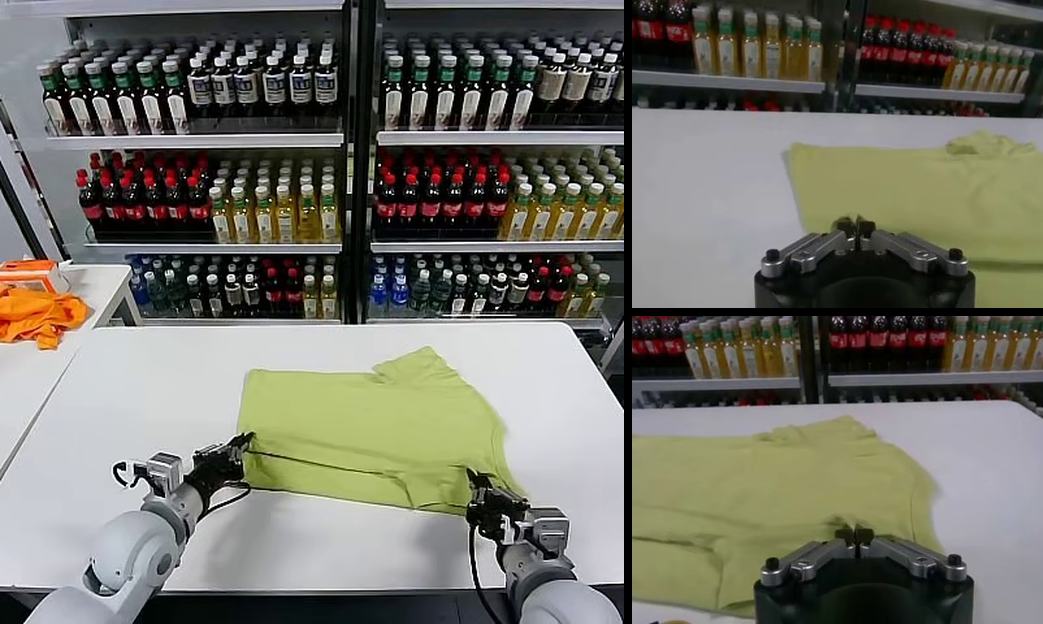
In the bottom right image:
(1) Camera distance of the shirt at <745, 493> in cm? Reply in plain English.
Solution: I'd say 35.5 cm.
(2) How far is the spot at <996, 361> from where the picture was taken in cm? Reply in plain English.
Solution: The depth is 100.2 cm.
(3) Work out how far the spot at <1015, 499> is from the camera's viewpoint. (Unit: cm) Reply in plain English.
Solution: Roughly 32.2 cm from the viewpoint.
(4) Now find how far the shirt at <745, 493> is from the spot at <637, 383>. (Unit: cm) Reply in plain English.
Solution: Roughly 105.7 cm in a straight line.
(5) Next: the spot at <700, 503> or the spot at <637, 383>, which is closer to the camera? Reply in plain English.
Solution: The spot at <700, 503>, by the look of it.
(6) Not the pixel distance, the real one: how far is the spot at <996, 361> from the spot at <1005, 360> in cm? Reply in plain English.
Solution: Approximately 3.3 cm.
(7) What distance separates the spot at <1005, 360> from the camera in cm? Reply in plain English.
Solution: Maybe 99.9 cm.
